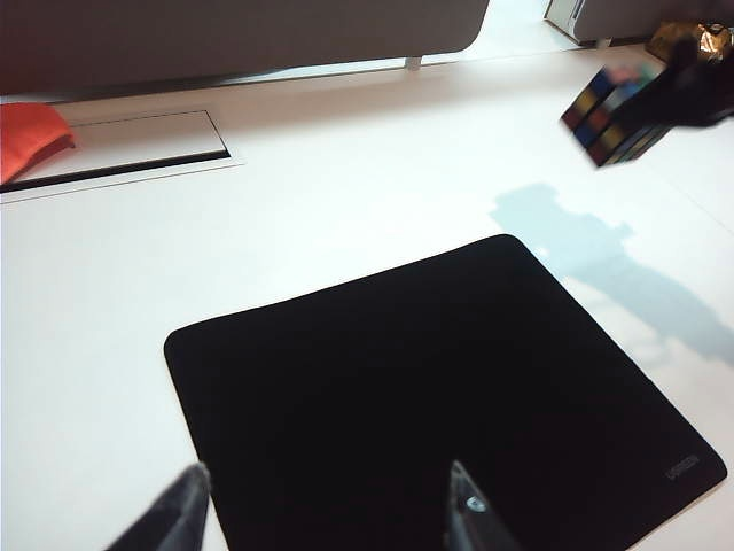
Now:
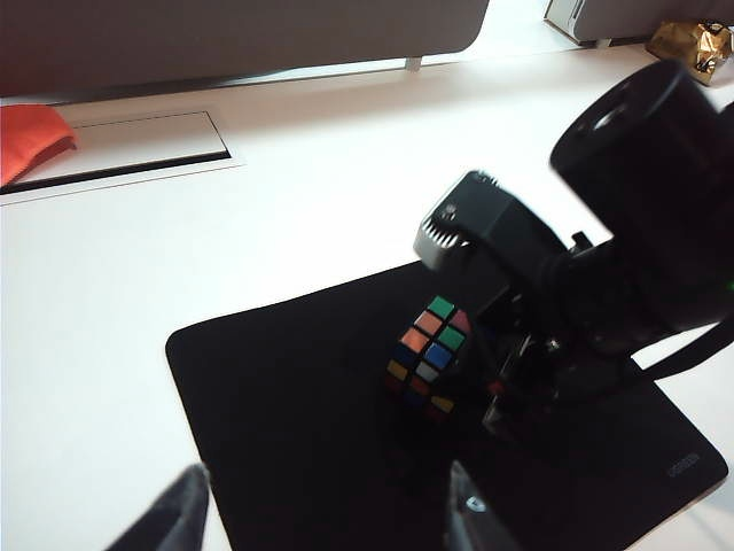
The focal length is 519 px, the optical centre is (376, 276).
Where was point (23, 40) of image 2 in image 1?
[22, 39]
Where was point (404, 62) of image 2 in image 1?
[403, 62]
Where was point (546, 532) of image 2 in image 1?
[545, 533]
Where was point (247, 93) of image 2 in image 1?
[246, 92]
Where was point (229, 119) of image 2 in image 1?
[229, 119]
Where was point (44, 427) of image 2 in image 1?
[41, 427]
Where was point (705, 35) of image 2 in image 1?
[705, 35]
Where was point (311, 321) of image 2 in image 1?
[310, 322]
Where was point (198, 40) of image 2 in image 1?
[198, 39]
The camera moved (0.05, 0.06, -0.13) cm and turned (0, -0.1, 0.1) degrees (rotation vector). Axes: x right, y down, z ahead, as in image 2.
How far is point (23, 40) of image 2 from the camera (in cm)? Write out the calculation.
In image 1: (22, 39)
Lens distortion: small
With the camera's turn undone = (22, 39) rotated by (0, 0.1, -0.1) degrees = (23, 40)
Shift in x = 23 - 23 = 0 px, too small to triangulate
Depth by eye ≈ 51.1 cm
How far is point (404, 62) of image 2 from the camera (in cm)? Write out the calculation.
In image 1: (403, 62)
Lens distortion: small
With the camera's turn undone = (403, 62) rotated by (0, 0.1, -0.1) degrees = (404, 62)
Shift in x = 404 - 404 = 0 px, too small to triangulate
Depth by eye ≈ 78.4 cm
